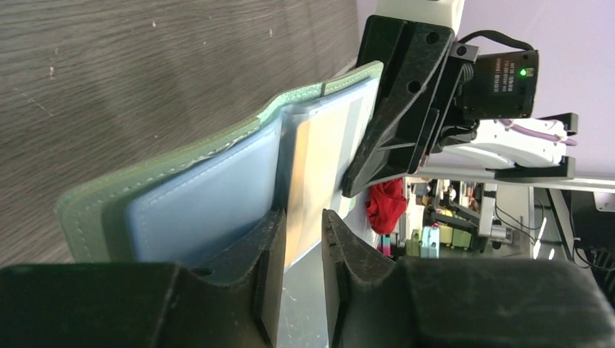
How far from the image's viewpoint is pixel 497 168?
486 mm

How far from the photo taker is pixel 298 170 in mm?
128

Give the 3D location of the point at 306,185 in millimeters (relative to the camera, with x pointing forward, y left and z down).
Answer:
(139, 0, 4)

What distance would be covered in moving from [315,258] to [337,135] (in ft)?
1.341

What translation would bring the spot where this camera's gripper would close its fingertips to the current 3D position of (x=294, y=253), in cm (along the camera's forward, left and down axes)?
(0.9, 0.4, 2.1)

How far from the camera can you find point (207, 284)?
43mm

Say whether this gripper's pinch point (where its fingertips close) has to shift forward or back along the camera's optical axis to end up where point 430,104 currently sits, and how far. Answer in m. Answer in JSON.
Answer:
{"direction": "forward", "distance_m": 0.065}

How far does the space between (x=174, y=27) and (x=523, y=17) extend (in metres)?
0.600

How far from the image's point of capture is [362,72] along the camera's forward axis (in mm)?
153

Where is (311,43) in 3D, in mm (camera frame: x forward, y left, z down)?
(449, -6, -192)

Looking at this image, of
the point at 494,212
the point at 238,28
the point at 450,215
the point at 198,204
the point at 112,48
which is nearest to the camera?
the point at 198,204

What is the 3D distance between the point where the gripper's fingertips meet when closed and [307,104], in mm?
54

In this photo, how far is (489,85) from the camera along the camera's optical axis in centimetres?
26.2

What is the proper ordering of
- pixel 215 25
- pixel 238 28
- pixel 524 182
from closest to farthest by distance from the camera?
pixel 215 25 < pixel 238 28 < pixel 524 182

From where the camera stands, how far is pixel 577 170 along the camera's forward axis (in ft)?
2.150

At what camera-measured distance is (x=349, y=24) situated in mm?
591

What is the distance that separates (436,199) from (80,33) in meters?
1.331

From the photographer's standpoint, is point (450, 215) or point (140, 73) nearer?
point (140, 73)

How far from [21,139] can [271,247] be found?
0.153m

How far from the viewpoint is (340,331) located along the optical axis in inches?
2.44

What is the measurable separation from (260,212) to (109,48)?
0.154m

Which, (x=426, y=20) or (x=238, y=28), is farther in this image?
(x=238, y=28)

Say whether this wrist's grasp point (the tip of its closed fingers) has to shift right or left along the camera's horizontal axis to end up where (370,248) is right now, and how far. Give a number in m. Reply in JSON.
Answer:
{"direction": "right", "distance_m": 0.021}

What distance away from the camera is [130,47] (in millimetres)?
203

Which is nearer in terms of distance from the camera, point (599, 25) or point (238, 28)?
point (238, 28)

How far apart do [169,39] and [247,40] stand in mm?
101

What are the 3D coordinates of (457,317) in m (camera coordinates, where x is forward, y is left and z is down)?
(0.030, -0.015, 0.014)
